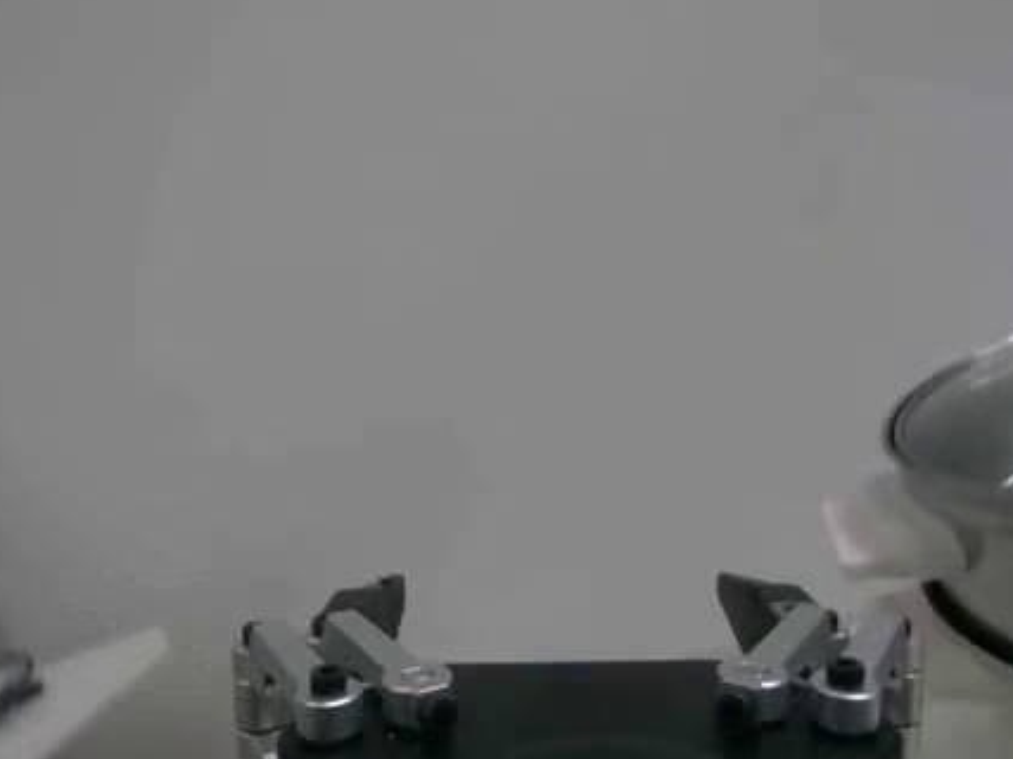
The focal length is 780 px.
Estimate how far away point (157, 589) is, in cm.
69.4
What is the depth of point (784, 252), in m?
0.592
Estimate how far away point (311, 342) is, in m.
0.643
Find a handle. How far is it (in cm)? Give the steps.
Pixel: (890, 541)
Edges: (835, 553), (935, 517)
Size in the image = sqrt((935 - 835)^2 + (553 - 517)^2) = 106 px
Real size ≈ 4.1 cm
Distance from the camera = focal length * real size / size in the image = 780 * 4.1 / 106 = 30.2 cm
